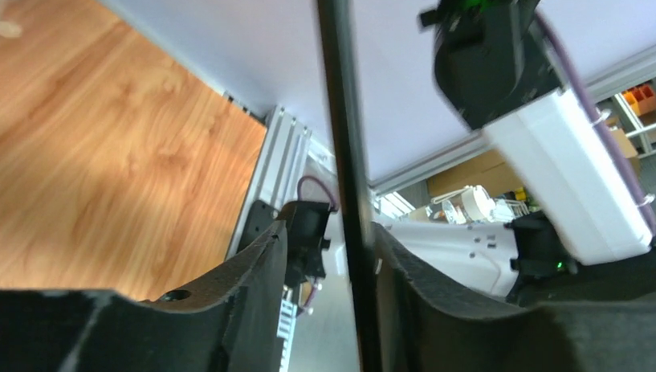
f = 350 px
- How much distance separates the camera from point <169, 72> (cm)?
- Around 50 cm.
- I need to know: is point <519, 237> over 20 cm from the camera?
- Yes.
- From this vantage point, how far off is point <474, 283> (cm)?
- Around 33 cm.
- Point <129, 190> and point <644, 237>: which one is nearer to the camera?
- Point <644, 237>.
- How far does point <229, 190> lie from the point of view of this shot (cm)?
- Around 50 cm.
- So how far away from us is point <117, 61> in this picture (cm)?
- Around 45 cm.
